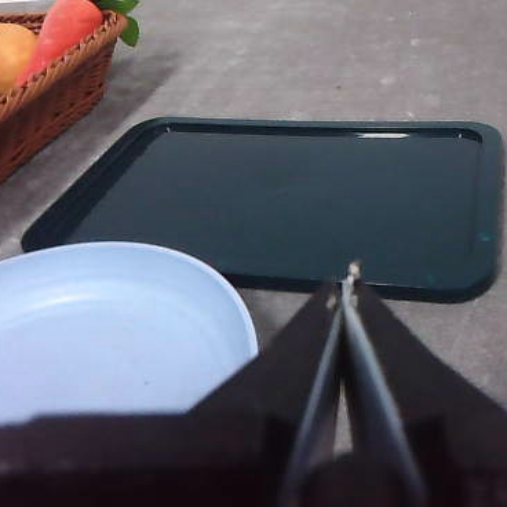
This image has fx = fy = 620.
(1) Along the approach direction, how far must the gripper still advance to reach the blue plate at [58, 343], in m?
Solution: 0.148 metres
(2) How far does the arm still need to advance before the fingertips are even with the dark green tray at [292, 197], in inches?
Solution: 9.6 inches
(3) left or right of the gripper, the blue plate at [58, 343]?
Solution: left
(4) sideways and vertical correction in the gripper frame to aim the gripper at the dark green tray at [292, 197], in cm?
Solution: 3.1 centimetres to the left, then 7.8 centimetres down
